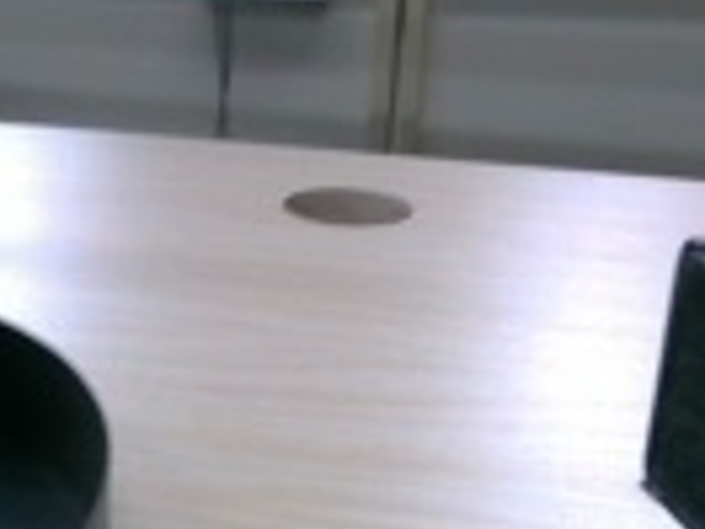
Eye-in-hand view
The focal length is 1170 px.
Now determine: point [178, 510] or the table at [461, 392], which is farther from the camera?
The table at [461, 392].

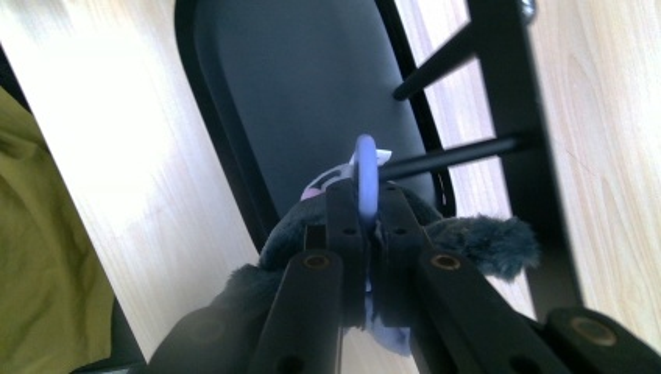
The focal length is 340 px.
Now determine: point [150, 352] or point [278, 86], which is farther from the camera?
Point [150, 352].

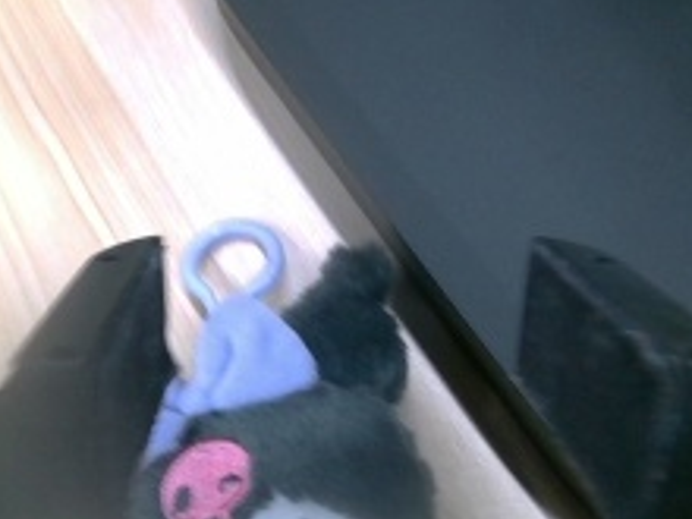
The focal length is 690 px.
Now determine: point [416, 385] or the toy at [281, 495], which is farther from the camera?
Point [416, 385].

